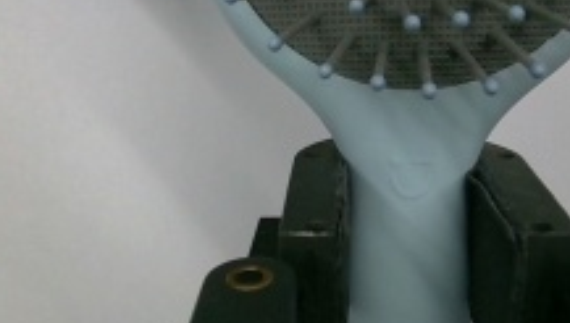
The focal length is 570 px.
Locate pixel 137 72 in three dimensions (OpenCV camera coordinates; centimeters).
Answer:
(-5.1, -3.2, 20.8)

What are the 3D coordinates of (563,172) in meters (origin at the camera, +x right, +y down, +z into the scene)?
(0.099, 0.004, 0.193)

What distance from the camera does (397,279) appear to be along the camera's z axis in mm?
84

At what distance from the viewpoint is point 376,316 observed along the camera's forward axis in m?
0.09

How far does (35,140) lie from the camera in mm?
200

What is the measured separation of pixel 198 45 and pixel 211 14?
1.4 centimetres

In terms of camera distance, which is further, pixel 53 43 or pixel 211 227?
pixel 53 43

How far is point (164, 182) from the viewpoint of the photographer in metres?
0.19

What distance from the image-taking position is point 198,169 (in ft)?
0.64

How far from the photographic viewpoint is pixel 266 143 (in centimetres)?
19.9

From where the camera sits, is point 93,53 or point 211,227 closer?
point 211,227

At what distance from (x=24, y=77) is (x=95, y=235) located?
0.06 metres

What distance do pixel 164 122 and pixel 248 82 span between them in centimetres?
3.2

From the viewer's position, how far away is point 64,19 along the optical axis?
216mm

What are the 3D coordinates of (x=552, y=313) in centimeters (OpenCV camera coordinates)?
(3.3, 1.9, 6.8)

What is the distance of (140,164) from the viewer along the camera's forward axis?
197 mm

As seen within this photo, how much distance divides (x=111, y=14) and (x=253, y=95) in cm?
6.2

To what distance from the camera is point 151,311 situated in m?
0.18

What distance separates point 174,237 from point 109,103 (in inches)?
2.11
